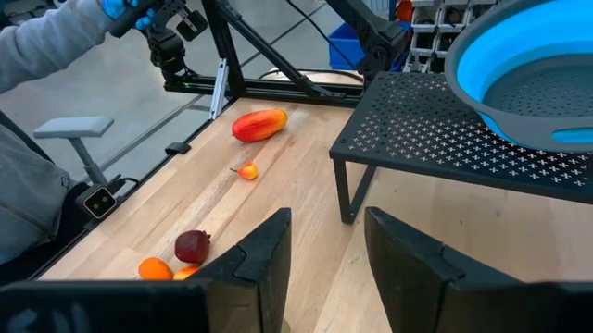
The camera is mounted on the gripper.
(1) Should a stitched panorama frame go on the right or left edge to reveal more space on the dark red fruit at [192, 243]'s side of the gripper? Return JSON.
Solution: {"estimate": "left"}
(2) If the photo were mistakenly rotated 180 degrees and then flipped left-to-right, which side of centre would the black perforated-metal rack at [414, 132] be on, right or left? Return JSON.
Solution: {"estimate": "right"}
